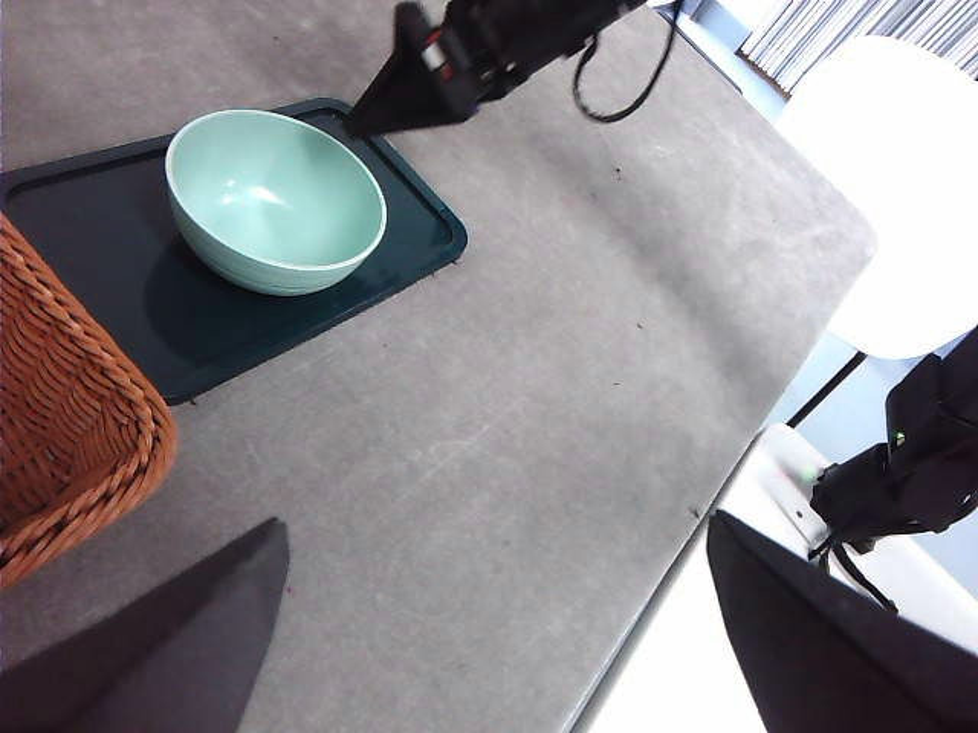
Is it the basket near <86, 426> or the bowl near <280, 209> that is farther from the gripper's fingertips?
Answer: The bowl.
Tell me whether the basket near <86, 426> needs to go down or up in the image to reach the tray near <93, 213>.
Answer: Up.
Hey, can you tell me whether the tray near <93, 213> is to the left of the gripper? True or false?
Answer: True.
